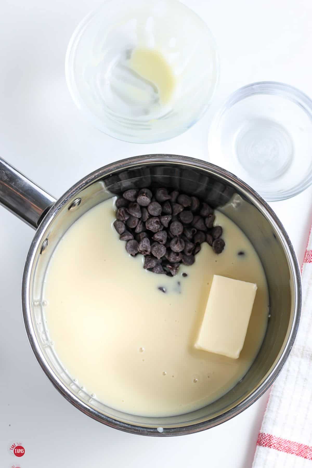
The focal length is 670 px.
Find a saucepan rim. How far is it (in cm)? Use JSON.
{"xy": [190, 166], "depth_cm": 45.7}
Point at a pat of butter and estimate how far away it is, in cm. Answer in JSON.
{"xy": [227, 317], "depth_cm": 49.5}
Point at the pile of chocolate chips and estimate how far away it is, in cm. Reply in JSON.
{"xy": [166, 227], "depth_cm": 51.0}
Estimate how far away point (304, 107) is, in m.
0.539
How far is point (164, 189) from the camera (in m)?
0.504
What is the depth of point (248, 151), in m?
0.547
